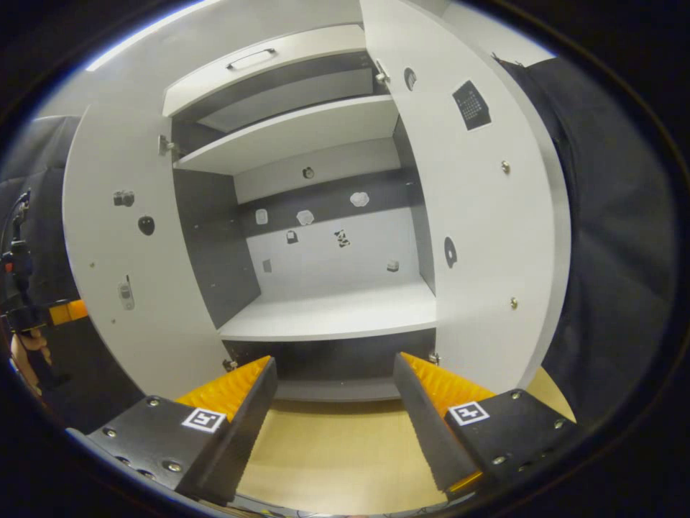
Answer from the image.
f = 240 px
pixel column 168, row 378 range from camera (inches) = 10
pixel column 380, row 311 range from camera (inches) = 17
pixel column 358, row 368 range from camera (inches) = 18
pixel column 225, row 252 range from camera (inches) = 20
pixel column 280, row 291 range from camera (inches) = 24
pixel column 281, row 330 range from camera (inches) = 16
